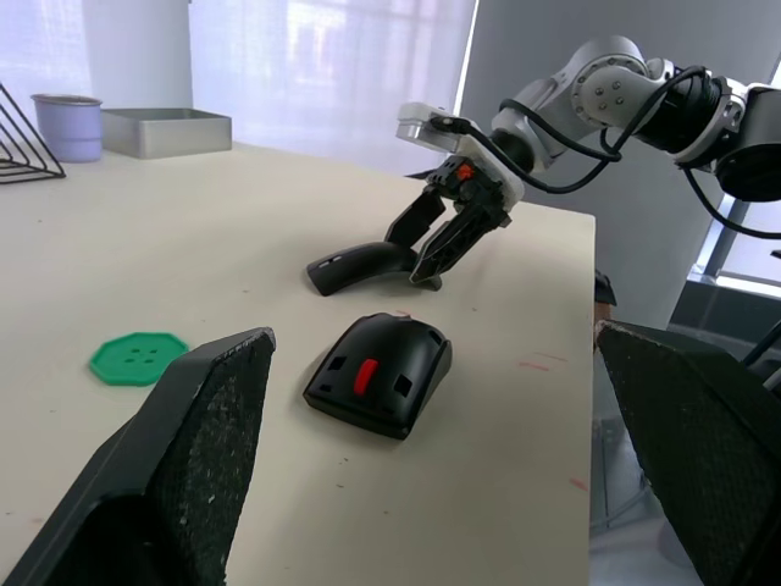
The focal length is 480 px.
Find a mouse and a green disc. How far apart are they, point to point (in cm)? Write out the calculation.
Mouse: pixel (378, 377), depth ≈ 24.0 cm
Green disc: pixel (134, 359), depth ≈ 25.8 cm
Difference across the image ≈ 13.3 cm
Depth difference = 25.8 − 24.0 = 1.8 cm
Straight-line distance = √(difference across the image² + depth difference²) = √(13.3² + 1.8²) = 13.4 cm
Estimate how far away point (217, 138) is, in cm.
84.3
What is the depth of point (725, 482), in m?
0.065
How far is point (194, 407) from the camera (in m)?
0.065
